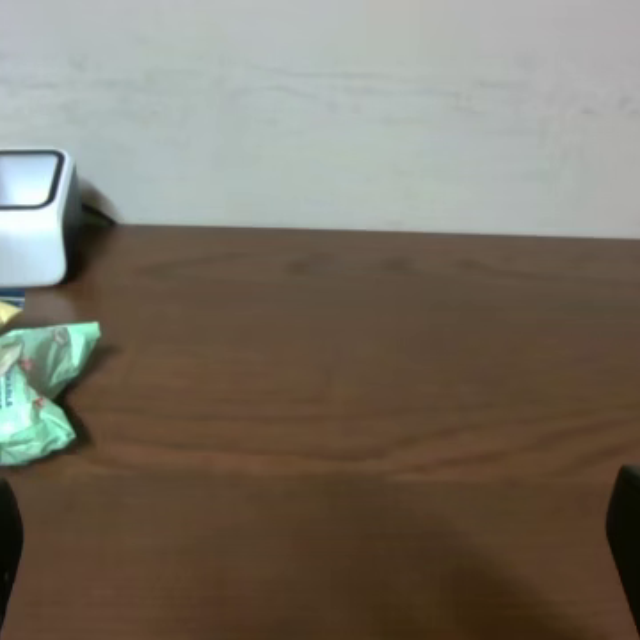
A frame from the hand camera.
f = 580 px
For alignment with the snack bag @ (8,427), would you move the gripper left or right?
left
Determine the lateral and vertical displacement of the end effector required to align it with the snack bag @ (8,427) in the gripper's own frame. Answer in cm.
left by 16, down by 11
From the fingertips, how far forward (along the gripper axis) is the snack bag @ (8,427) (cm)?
18
